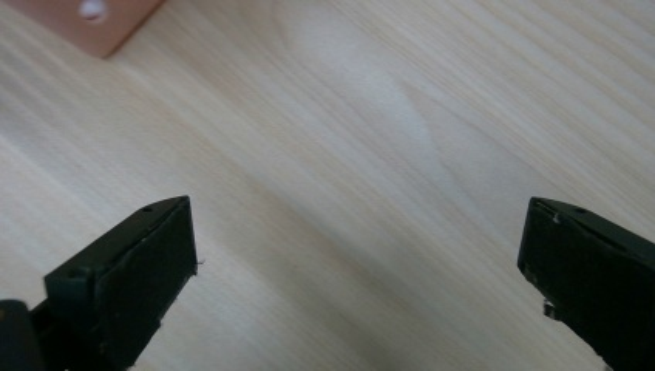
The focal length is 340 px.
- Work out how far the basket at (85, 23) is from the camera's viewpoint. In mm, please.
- Roughly 116 millimeters from the viewpoint.
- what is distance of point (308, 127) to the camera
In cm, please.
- Roughly 13.9 centimeters from the viewpoint.
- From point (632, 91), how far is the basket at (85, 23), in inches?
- Approximately 8.6 inches.
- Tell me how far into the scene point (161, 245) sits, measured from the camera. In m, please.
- The depth is 0.072 meters.
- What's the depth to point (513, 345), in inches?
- The depth is 5.3 inches.
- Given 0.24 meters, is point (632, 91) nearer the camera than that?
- yes
